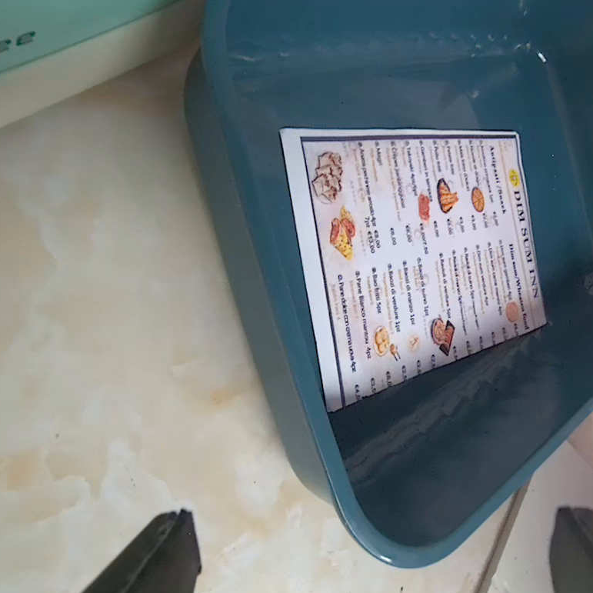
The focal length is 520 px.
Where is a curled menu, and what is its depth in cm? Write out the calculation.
Location: (412, 218)
Edges: (398, 130), (438, 366)
Span in the image = sqrt((438 - 398)**2 + (366 - 130)**2) = 239 px
Physical span ~ 13.9 cm
Distance from the camera = focal length * physical span / span in the image = 520 * 13.9 / 239 = 30.2 cm
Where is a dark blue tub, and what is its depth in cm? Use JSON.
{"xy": [356, 34], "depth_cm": 28.6}
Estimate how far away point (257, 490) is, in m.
0.238
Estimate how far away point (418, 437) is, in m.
0.286
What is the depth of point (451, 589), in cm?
31.0
